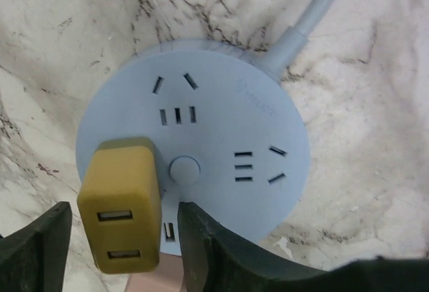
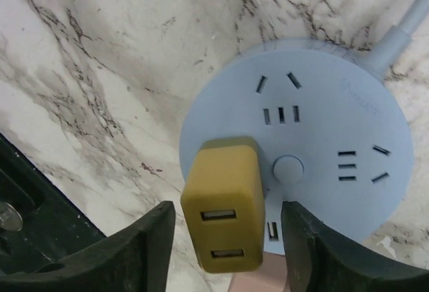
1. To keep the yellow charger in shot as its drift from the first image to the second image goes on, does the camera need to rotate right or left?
Right
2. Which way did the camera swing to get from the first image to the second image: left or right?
Left
